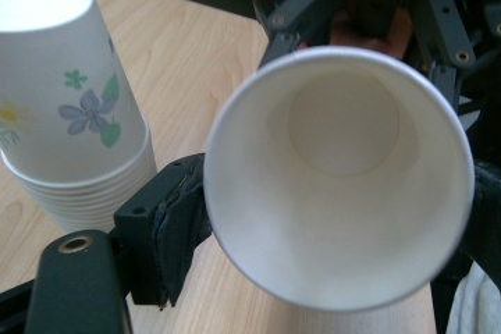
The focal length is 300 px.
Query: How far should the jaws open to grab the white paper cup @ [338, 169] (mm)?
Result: Just about 64 millimetres.
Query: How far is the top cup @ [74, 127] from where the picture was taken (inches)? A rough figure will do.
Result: Estimated at 5 inches.
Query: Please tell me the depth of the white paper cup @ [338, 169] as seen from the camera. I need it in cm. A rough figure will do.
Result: Estimated at 14 centimetres.
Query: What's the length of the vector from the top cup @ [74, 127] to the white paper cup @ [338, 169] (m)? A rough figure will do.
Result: Looks like 0.12 metres.
